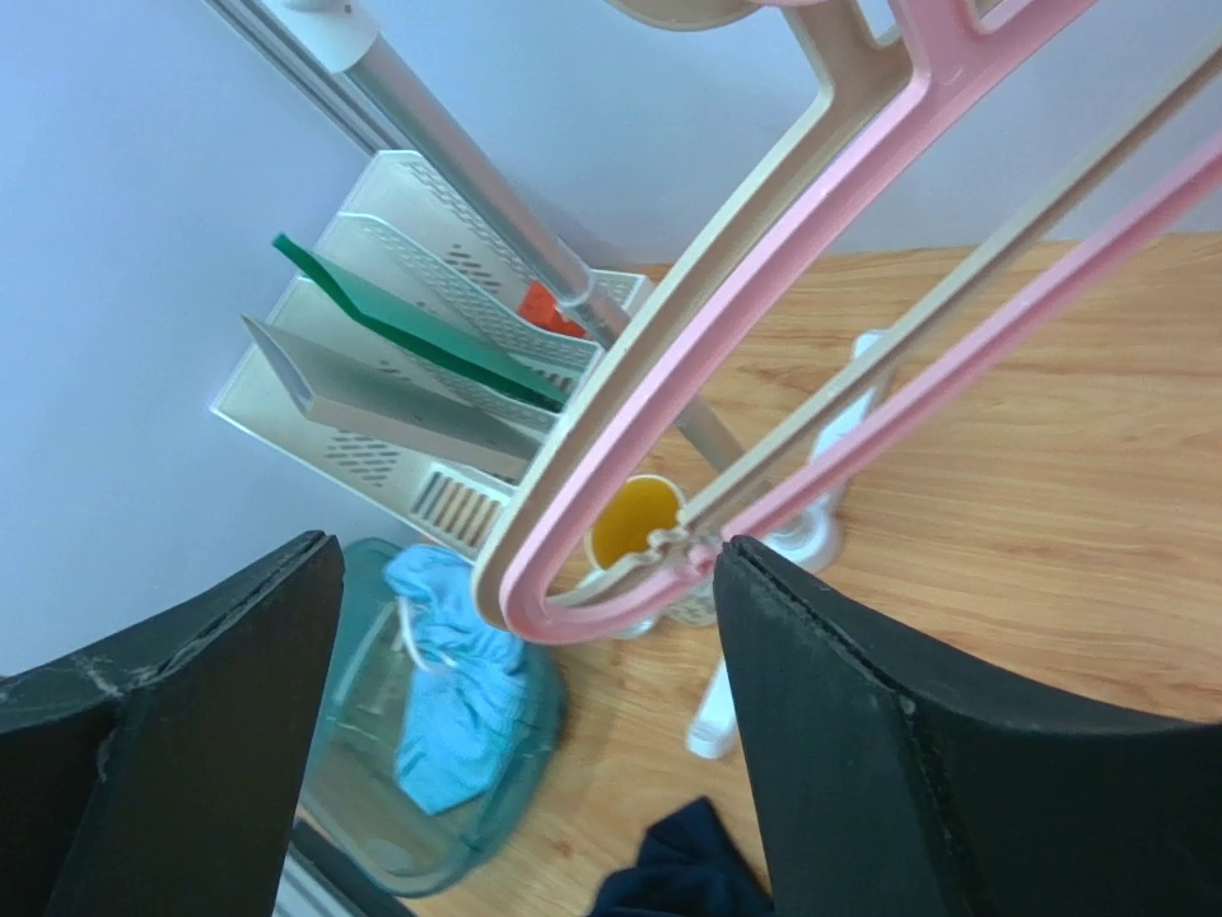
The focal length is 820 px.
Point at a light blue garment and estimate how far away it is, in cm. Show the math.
Location: (463, 708)
Edges: (450, 552), (465, 801)
Span in pixels = √((465 - 450)² + (801 - 552)²) = 249 px
Physical span ≈ 22.3 cm
Depth = focal length · physical span / span in pixels = 820 · 22.3 / 249 = 73.4 cm
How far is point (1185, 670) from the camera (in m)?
0.48
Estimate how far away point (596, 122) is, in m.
0.76
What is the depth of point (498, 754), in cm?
68.3
